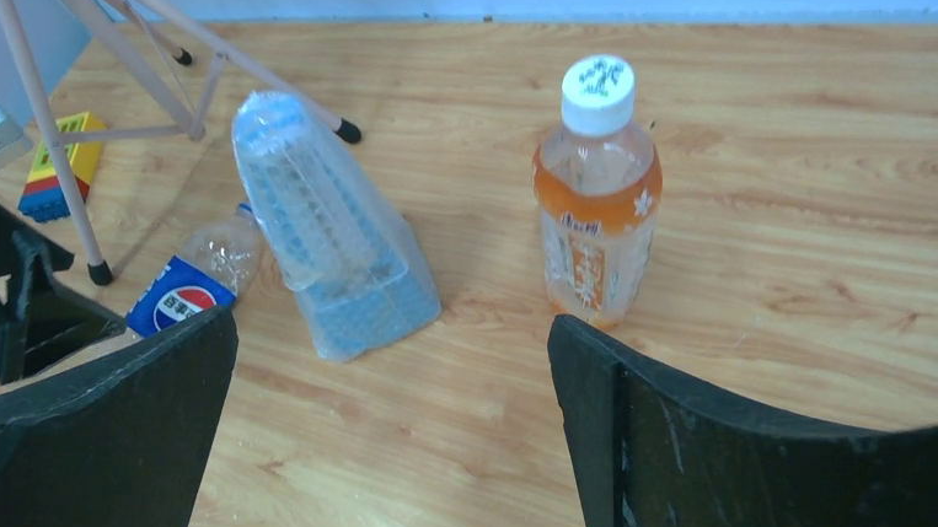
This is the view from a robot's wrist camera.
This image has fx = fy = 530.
Q: which way do i move the gripper sideways to line up with the bottle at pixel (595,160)?
A: Right.
Q: Going sideways, which direction moves the gripper away from the white cap at pixel (599,78): right or left?
A: Left.
